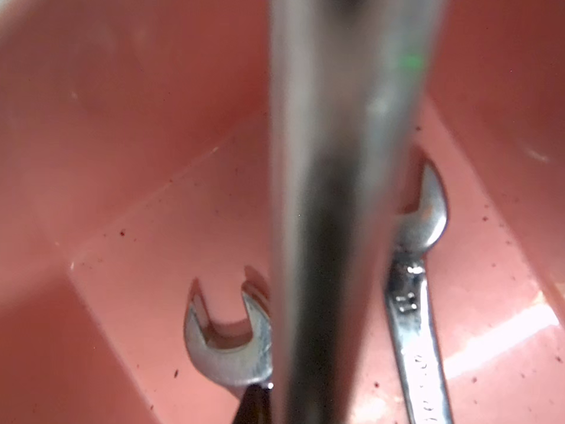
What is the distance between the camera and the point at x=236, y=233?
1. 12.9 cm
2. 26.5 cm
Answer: 1
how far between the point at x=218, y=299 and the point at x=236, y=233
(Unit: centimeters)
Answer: 2.4 cm
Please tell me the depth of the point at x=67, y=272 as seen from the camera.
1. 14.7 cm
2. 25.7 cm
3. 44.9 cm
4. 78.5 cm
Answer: 1
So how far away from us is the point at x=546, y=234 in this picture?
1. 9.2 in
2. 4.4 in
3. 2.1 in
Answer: 2
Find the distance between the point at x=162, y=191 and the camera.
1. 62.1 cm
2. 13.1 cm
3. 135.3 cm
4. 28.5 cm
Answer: 2
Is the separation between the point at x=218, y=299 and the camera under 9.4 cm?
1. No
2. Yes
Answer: 1
